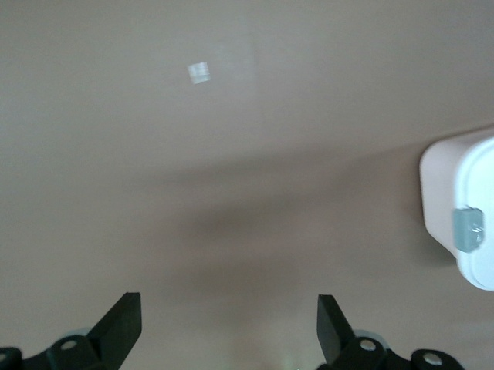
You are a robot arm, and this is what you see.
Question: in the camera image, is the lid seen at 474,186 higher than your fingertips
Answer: Yes.

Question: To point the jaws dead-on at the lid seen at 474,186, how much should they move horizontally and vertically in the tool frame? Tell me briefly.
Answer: Just 31.7 centimetres right and 4.3 centimetres up.

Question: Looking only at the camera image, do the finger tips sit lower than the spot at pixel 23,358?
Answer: No.

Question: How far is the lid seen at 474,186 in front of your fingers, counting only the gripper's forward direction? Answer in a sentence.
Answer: That'd be 24.5 centimetres.

